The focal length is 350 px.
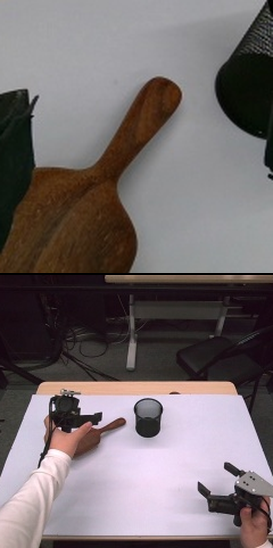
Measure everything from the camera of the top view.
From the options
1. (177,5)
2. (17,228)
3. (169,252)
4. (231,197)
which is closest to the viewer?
(17,228)

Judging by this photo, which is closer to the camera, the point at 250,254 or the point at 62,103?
the point at 250,254

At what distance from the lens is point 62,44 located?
11.33 inches

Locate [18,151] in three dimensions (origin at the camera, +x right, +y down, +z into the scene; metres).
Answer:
(-0.029, 0.004, 0.088)

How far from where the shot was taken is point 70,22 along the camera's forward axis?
0.985 ft

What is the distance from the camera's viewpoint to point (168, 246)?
0.762 ft

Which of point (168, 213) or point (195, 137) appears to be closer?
point (168, 213)

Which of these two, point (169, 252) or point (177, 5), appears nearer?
point (169, 252)

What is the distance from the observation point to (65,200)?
0.635ft

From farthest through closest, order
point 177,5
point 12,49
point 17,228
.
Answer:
point 177,5 → point 12,49 → point 17,228

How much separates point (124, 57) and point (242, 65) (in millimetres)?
97

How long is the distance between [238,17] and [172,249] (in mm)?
229

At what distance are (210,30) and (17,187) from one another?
27.9 centimetres

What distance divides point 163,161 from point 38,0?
18.1 cm

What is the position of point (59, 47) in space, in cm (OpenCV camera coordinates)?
(-6.4, -7.3, 28.6)

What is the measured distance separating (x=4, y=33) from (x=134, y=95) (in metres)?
0.119

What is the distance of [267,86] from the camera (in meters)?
0.239

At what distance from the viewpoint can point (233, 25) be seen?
332 millimetres

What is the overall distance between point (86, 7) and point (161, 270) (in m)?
0.226

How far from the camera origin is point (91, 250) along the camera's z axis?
0.606 ft

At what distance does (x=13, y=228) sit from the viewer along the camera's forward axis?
183 mm

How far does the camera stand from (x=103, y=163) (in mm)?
219

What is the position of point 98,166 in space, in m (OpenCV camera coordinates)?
(-0.023, 0.018, 0.217)
